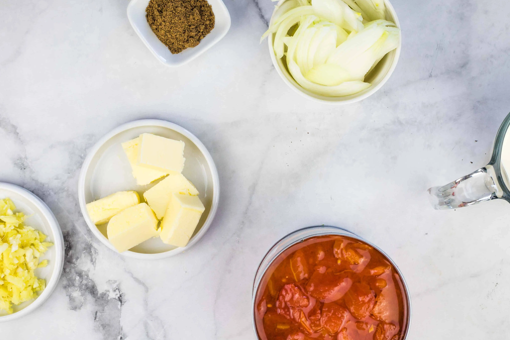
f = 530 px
[INFO] 3D distance between the sliced white onion at <333, 33> and the glass measuring cup at <501, 185>: 5.1 inches
[INFO] the small white square bowl at <151, 37> depth value: 13.4 inches
